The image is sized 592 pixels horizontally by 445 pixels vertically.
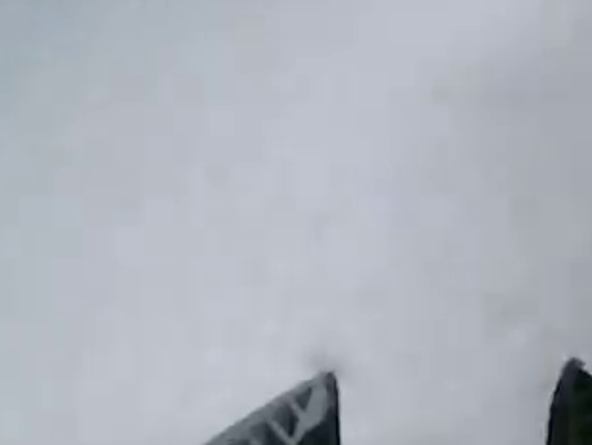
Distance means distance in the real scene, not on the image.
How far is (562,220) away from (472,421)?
6.1cm

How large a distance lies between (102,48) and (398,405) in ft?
0.811

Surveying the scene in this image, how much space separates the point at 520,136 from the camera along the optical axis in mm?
253

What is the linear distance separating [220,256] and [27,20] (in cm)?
22.8

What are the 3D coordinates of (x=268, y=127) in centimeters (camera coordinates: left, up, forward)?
(1.0, 3.4, 31.1)

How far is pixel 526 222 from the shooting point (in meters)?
0.233

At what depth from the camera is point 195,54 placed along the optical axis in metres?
0.361

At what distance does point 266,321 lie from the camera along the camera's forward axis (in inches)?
10.05

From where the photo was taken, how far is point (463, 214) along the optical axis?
245 mm

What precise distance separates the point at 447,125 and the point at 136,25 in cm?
18.3

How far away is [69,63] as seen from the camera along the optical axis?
1.325ft

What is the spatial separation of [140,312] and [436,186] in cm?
10.3

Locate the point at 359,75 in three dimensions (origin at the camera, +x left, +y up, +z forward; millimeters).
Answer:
(-23, 52, 306)

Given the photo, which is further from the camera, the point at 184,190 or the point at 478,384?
the point at 184,190

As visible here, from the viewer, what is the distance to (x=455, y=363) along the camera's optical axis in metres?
0.216

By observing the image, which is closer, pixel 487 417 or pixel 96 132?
pixel 487 417

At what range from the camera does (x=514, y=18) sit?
0.943 feet

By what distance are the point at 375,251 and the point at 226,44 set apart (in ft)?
0.462

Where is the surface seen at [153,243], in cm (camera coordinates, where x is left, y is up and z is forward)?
(4.8, -0.7, 30.0)

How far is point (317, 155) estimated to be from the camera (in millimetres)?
289

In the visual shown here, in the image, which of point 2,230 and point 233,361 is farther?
point 2,230
